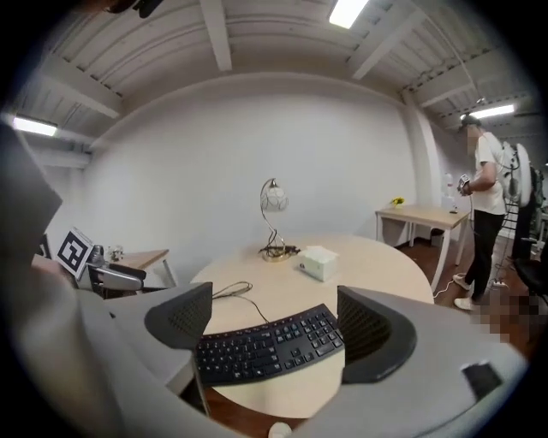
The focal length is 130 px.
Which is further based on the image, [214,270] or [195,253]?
[195,253]

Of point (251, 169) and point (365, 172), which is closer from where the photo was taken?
point (251, 169)

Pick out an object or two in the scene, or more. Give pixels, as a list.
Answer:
- keyboard (269, 342)

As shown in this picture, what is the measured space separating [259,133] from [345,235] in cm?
136.1

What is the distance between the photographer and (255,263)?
2.134 feet

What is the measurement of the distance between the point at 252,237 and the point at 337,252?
1.031 meters

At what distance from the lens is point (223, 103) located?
46.00 inches

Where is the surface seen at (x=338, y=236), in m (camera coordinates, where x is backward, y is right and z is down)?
(-0.886, 0.471, 0.116)

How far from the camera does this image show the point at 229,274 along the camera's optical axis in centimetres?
56.9

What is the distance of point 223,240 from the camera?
1.441 meters

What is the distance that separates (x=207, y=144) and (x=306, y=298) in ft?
5.420

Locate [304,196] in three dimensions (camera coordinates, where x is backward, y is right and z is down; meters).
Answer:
(-1.473, 0.352, -0.285)

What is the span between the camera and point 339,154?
4.712 feet

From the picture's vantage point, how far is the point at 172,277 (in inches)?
42.64

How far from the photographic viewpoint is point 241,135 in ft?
4.175

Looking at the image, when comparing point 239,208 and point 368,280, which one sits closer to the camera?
point 368,280

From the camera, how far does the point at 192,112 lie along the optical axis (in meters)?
1.134

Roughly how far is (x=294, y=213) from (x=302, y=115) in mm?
1230
